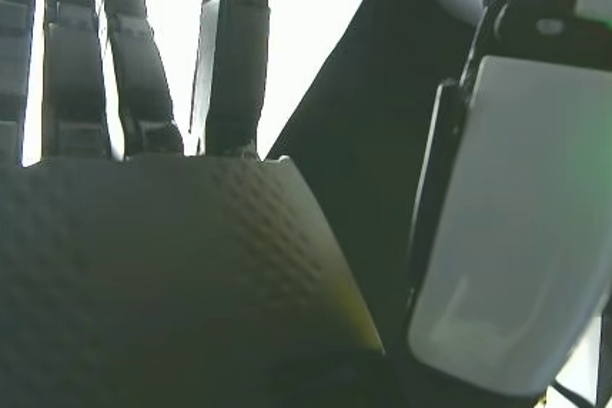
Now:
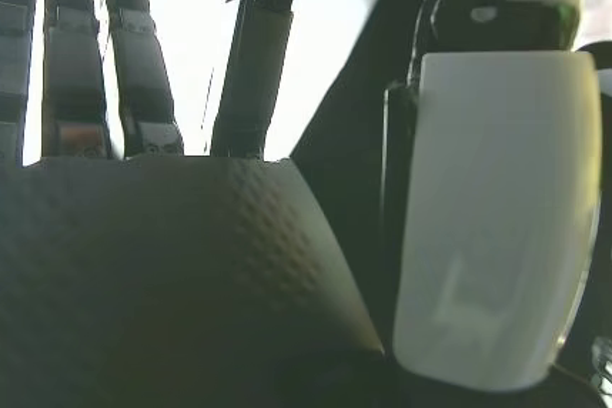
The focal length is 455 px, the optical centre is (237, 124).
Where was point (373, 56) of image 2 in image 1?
[371, 31]
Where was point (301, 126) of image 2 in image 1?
[304, 92]
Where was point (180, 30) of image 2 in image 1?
out of view
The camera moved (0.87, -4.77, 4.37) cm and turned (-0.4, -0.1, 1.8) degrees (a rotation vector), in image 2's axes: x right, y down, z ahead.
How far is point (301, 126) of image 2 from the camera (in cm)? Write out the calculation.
In image 1: (304, 92)
Lens distortion: small
Corrected for the turn = (304, 92) rotated by (0.4, 0.1, -1.8) degrees = (304, 87)
Shift in y = 87 - 126 = -39 px
Pixels from centre = 87 - 124 = -37 px
Depth = (focal length * move down - pixels from centre * move ahead) / shift = (455 * (-4.77) - (-37) * 4.37) / (-39) = (-2170.35 - (-161.69)) / (-39) = -2008.66 / (-39) = 51.5 cm
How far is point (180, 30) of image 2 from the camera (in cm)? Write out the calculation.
In image 1: out of view, so can't triangulate
Estimated depth ~ 38.5 cm
